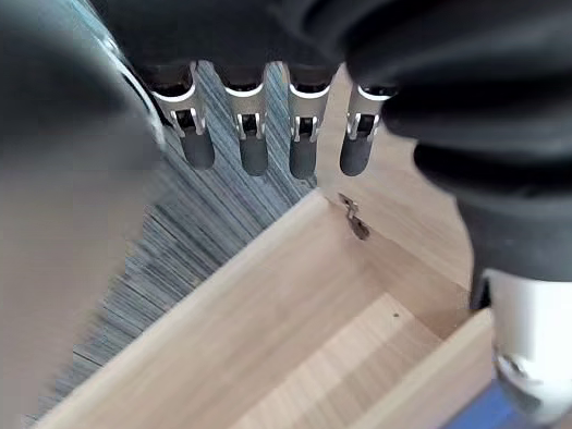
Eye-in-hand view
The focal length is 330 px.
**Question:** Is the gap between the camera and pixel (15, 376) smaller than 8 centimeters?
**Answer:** No

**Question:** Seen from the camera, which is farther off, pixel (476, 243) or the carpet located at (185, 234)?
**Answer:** The carpet located at (185, 234)

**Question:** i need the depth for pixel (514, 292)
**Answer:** 6.6 centimeters

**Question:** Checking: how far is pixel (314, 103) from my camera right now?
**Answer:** 14.2 centimeters

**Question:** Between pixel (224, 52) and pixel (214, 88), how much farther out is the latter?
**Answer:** 53.9 centimeters

